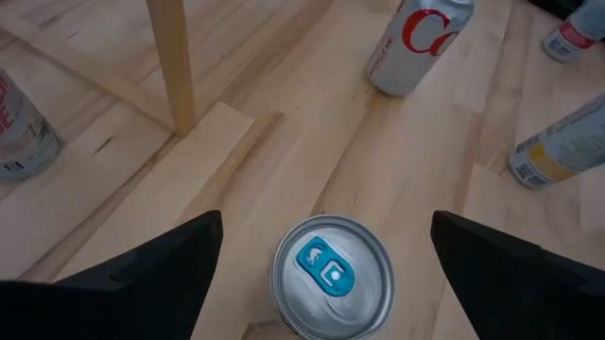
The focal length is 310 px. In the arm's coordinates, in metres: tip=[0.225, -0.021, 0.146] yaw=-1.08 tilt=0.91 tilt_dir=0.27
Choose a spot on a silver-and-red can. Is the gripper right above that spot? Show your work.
Silver-and-red can: pixel (427, 24)
Where the gripper would land: (312, 245)
Offset right in the picture ≈ 0.117 m
Offset up in the picture ≈ 0.220 m
Picture right, in the arm's axes = (cos(yaw), sin(yaw)) = (cos(-1.08), sin(-1.08)) = (0.471, -0.882)
Picture up, in the arm's axes = (-sin(yaw), cos(yaw)) = (0.882, 0.471)
Move = offset right × picture right + offset up × picture up = 0.117 × (0.471, -0.882) + 0.220 × (0.882, 0.471) = (0.249, 0.000) m
Target = tip + move = (0.225, -0.021) + (0.249, 0.000) = (0.474, -0.021) m
Distance to move = √(0.249² + 0.000²) = 0.249 m
Lined up (within 0.02 m)? 0.249 ≥ 0.02, so no
